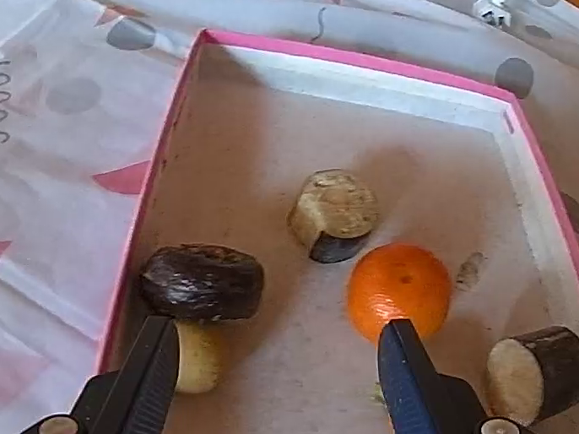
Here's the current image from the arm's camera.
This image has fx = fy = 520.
[request] Sorting detections by x ascending, would the dark wrinkled fruit near x=184, y=281 come before or after an object sitting exactly at the image centre?
[reply] before
[request] Pushing the dark wrinkled fruit near x=184, y=281 from its left side in the image, would it travel toward the edge or the middle of the photo?
[reply] the middle
